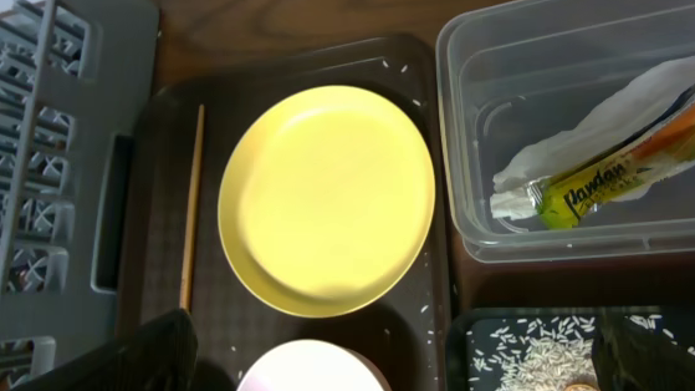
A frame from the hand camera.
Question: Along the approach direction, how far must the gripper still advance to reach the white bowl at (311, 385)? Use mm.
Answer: around 148 mm

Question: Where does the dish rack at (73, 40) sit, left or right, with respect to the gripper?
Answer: left

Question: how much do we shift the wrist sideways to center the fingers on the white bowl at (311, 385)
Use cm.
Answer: left 6.0 cm

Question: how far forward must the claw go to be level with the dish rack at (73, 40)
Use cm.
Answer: around 31.4 cm

